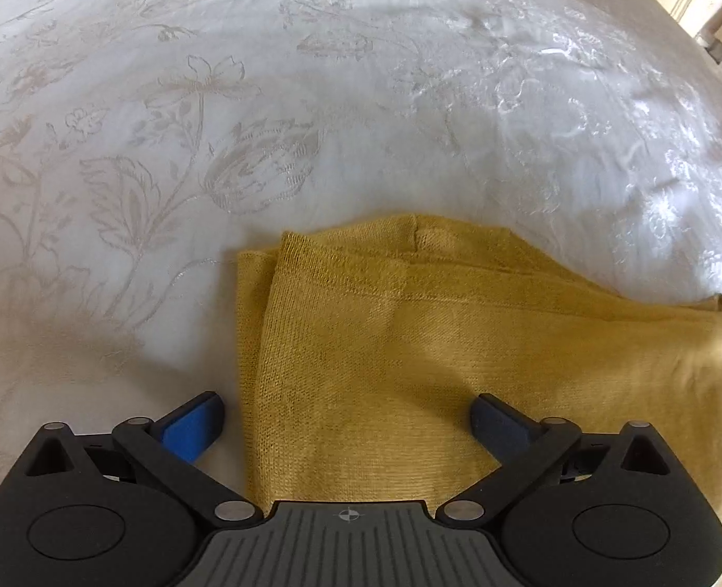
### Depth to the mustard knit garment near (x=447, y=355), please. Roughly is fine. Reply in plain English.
146 mm or so.

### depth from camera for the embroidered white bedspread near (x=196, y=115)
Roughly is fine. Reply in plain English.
It's roughly 179 mm from the lens.

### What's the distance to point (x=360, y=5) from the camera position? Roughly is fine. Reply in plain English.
About 280 mm.

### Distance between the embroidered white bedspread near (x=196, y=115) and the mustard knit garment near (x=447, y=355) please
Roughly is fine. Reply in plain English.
About 175 mm.

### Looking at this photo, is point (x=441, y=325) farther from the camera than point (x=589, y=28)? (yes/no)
no

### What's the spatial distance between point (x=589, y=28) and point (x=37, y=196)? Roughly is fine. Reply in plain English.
720 mm

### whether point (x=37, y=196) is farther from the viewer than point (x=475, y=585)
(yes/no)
yes

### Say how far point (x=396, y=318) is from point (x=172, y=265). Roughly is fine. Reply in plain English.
About 94 mm, straight-line.

